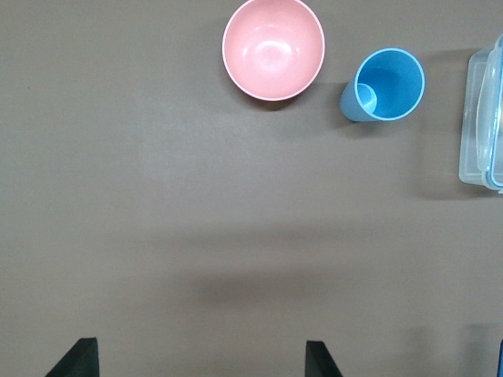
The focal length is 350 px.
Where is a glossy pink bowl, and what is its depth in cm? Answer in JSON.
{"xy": [273, 47], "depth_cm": 49.7}
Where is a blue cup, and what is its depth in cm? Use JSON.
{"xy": [383, 86], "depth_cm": 48.8}
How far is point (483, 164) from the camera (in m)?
0.468
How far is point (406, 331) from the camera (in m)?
0.565
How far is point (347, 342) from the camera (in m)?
0.569
